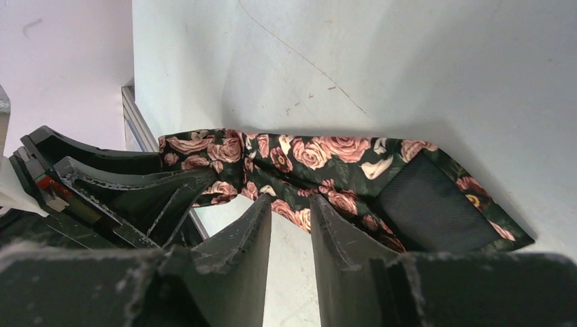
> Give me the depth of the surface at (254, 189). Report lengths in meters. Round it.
0.26
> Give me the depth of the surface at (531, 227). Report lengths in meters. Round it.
0.12
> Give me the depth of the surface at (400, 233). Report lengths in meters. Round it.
0.16
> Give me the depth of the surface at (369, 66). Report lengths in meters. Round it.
0.16
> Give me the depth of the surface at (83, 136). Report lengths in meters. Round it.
0.61
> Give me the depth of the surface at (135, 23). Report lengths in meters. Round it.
0.42
